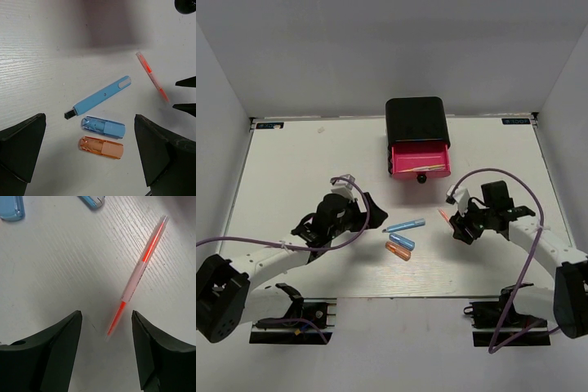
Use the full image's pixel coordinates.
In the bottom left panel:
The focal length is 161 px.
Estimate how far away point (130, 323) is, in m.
0.188
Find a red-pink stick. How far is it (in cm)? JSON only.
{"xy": [140, 271], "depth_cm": 17.1}
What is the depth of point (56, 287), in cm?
18.4
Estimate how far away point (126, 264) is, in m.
0.177
